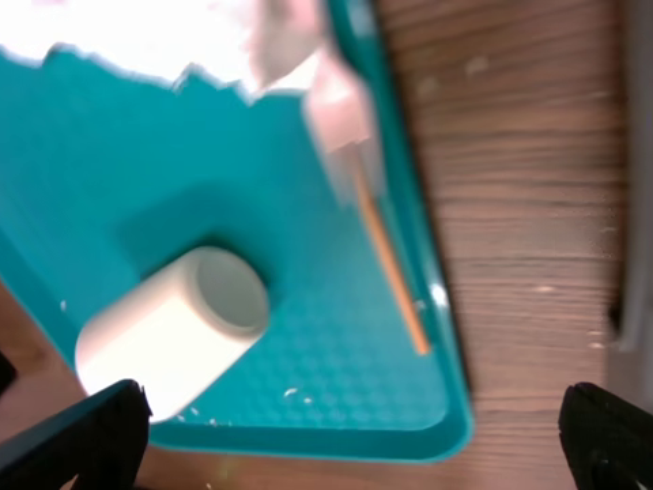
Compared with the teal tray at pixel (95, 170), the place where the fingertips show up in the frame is lower.
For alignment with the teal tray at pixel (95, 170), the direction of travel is left.
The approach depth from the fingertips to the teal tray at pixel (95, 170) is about 17cm.
